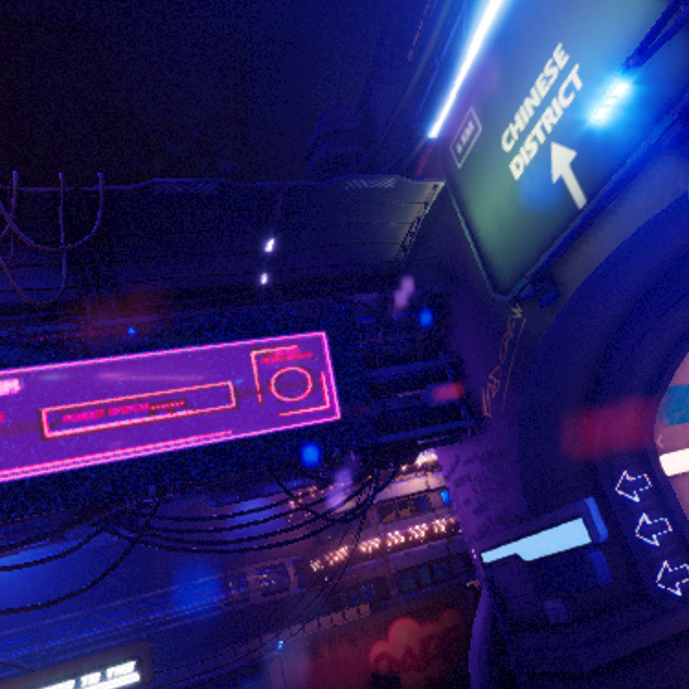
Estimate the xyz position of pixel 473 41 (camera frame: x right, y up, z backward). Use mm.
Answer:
(3176, 7339, -14596)

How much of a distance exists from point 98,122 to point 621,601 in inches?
2815

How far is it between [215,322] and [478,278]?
308 inches

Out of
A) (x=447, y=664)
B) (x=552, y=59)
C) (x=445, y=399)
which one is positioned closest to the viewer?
(x=552, y=59)

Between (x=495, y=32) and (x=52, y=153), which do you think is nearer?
(x=495, y=32)

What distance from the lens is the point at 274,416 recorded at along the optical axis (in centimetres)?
1631

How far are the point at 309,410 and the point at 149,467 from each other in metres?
4.44

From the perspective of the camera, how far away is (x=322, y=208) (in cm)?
1483

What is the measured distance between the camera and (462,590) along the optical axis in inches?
1489

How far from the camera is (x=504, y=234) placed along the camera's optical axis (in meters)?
15.3

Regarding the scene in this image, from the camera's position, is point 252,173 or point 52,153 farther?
point 252,173

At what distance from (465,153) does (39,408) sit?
12.9 metres

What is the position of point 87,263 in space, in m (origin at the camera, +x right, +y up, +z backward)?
(-6.05, 1.87, -14.44)

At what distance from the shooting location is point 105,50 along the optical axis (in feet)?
230

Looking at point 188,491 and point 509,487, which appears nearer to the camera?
point 188,491

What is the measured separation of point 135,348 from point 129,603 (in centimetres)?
2496

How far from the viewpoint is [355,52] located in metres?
78.4

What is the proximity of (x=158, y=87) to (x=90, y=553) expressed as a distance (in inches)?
2179

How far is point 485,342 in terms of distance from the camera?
17.8m

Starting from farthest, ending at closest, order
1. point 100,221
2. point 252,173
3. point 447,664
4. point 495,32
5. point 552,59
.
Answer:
1. point 252,173
2. point 447,664
3. point 495,32
4. point 552,59
5. point 100,221

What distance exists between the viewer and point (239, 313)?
16.5m

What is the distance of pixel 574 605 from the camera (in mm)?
15540

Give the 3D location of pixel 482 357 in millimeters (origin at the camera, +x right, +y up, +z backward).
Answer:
(4326, -436, -18068)
